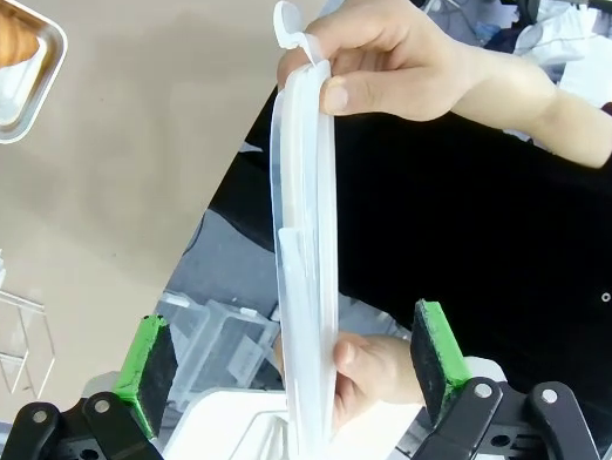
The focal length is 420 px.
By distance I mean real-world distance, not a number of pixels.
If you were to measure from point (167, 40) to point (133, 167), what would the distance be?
16.0cm

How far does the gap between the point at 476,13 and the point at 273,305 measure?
2.321 m

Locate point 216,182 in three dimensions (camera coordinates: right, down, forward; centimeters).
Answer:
(-12.4, -6.6, 58.1)

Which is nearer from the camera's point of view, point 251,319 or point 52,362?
point 52,362

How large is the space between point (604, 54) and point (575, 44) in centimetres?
177.6

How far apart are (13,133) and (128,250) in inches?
8.88

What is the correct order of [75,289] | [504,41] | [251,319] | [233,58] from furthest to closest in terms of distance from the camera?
[504,41], [251,319], [233,58], [75,289]

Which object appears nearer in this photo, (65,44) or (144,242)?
(65,44)

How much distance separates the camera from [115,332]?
0.549 meters

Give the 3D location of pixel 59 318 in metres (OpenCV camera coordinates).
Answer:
(-0.319, 0.117, 0.483)

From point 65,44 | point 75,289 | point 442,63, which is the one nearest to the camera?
point 442,63

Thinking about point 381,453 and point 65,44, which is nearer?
point 65,44

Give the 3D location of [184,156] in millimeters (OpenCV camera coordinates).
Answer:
(-157, -95, 534)

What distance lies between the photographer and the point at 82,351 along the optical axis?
521 millimetres

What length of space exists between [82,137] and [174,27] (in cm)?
17.1

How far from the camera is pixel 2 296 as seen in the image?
420 mm

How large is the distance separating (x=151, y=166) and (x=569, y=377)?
54.0 cm

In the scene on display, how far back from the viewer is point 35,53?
355 mm

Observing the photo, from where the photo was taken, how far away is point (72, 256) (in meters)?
0.471

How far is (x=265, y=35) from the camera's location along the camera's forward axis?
54.7cm

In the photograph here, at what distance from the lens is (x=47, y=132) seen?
15.80 inches

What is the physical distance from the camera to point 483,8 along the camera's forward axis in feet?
8.359

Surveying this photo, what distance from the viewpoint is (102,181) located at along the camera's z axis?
0.468 meters
